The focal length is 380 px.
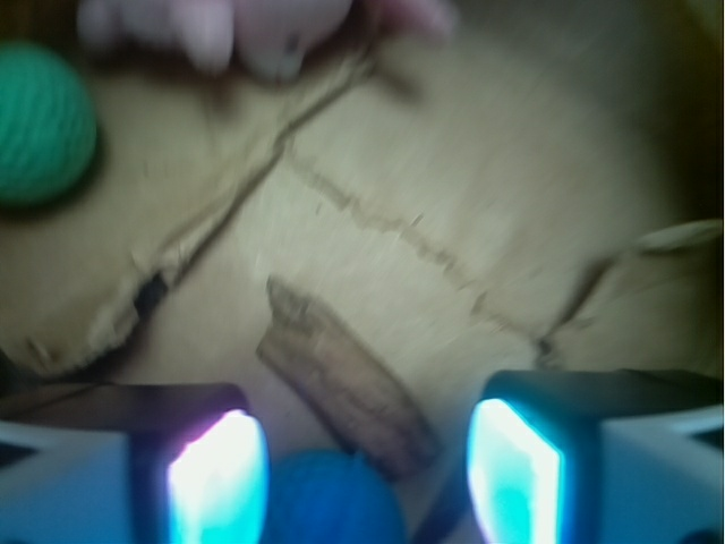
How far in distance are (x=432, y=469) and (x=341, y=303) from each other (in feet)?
0.180

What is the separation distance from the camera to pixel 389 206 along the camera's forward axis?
0.379 feet

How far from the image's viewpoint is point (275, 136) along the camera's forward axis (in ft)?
0.368

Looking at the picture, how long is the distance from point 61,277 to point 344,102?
0.097 m

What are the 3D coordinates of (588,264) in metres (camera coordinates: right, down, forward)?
(0.078, -0.004, 0.117)

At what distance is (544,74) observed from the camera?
11.8 centimetres

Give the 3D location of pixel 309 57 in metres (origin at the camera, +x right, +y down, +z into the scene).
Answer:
(-0.011, -0.069, 0.115)

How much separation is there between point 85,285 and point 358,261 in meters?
0.076

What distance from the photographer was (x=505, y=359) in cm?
11.2

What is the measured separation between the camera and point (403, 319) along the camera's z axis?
0.112 meters

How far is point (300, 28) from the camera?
10.1 centimetres

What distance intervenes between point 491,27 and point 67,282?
15.1 cm

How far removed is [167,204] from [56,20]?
0.077 meters

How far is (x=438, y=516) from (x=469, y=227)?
86 mm

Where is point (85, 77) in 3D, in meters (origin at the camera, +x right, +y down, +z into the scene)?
(-0.082, -0.063, 0.109)

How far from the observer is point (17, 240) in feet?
0.325

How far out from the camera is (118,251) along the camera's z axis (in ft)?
0.333

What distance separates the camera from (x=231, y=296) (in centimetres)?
10.7
